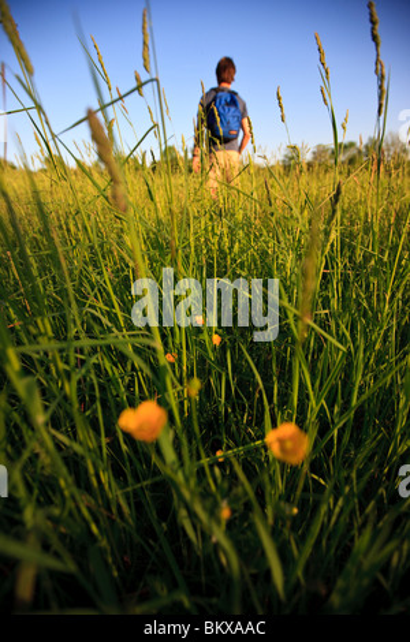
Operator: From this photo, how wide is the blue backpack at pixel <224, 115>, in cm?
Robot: around 26.2 centimetres
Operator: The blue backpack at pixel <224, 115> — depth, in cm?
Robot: around 268.9 centimetres
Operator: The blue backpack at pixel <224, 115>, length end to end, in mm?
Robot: around 396 millimetres
